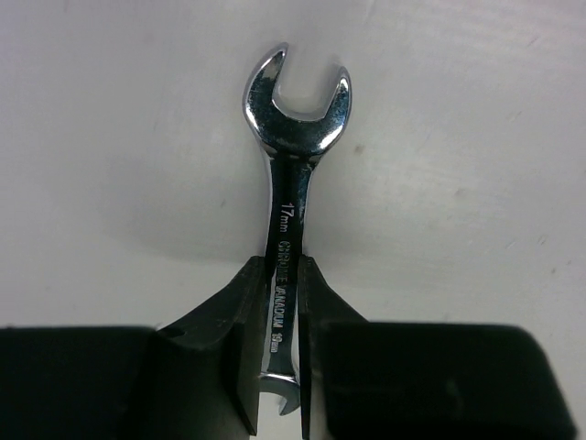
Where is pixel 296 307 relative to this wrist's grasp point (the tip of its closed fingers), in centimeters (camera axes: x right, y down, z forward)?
(0.6, 1.9, 0.4)

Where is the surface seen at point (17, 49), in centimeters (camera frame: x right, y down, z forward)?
(-9.3, -5.8, 11.8)

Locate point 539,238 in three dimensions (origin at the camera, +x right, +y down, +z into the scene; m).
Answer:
(0.098, 0.006, 0.143)

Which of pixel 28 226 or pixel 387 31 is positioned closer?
pixel 387 31

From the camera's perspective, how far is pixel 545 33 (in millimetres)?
107

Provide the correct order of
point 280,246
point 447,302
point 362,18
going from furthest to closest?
point 447,302 > point 280,246 > point 362,18

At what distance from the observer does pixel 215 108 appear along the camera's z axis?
124 mm

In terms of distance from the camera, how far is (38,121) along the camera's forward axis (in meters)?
0.130

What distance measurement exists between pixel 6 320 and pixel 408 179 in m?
0.210

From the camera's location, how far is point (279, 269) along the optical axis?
0.143 metres

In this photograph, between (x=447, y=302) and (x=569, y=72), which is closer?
(x=569, y=72)

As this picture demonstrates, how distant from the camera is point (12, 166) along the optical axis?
0.140 m

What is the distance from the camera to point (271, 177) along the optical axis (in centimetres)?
12.7

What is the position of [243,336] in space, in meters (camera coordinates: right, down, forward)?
(-0.011, 0.024, 0.078)

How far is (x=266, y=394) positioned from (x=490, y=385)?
17.5 cm

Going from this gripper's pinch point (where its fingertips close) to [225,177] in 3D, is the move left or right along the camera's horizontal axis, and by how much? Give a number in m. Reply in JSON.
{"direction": "left", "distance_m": 0.021}

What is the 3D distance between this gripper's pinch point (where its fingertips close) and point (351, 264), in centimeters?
3.0

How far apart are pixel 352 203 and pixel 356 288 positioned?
42mm

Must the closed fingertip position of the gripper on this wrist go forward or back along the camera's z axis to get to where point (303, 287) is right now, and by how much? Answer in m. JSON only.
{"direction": "back", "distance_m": 0.043}

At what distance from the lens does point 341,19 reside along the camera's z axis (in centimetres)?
10.9

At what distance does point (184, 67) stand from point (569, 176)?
0.463ft

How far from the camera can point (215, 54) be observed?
0.115 metres

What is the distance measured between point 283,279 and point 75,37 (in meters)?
0.111

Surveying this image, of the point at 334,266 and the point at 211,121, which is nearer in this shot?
the point at 211,121

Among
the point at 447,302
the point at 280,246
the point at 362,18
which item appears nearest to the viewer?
the point at 362,18

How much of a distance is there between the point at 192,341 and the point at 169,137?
0.089 m

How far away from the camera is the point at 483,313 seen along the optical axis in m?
0.164
